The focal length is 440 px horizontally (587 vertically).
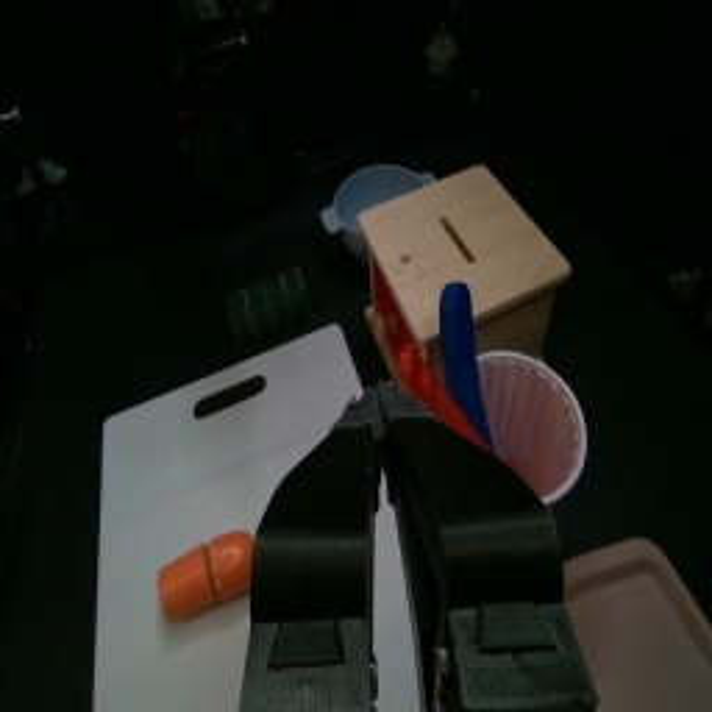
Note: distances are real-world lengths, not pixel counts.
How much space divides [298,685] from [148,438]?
46.3 cm

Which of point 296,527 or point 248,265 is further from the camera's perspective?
point 248,265

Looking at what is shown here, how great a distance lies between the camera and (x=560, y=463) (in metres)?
0.324

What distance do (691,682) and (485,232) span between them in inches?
12.33

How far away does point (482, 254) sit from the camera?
1.357ft

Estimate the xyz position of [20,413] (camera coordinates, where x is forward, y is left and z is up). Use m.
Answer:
(0.508, 0.394, -0.049)

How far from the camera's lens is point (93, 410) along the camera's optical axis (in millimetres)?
503

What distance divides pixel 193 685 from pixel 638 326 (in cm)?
52.6

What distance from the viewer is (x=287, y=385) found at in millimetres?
495

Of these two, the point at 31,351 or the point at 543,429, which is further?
the point at 31,351

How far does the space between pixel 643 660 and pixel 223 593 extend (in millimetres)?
323

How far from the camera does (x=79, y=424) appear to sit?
0.494 metres

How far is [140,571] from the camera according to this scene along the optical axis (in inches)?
15.50

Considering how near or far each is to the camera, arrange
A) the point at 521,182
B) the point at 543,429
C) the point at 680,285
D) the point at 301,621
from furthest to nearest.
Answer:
the point at 521,182 > the point at 680,285 > the point at 543,429 > the point at 301,621

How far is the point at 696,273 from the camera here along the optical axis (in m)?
0.479

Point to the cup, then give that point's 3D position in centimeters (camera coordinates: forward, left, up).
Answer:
(538,418), at (34.6, -14.5, -3.7)

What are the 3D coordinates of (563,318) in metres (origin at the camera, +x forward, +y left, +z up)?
(0.510, -0.244, 0.034)

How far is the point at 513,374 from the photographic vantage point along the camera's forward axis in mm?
344
